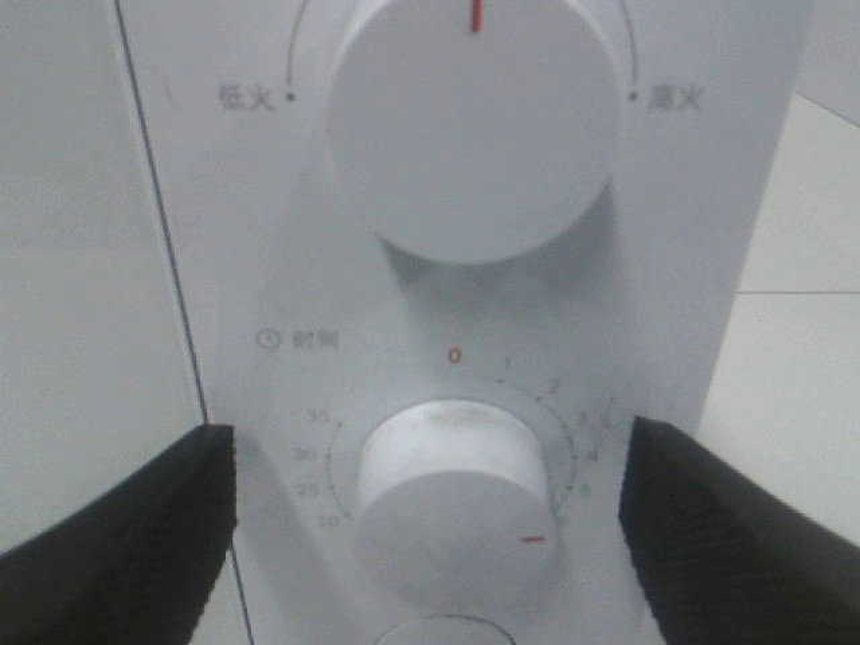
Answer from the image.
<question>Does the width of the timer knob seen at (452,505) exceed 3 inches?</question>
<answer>Nope.</answer>
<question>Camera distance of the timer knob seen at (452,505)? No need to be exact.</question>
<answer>4 inches.</answer>
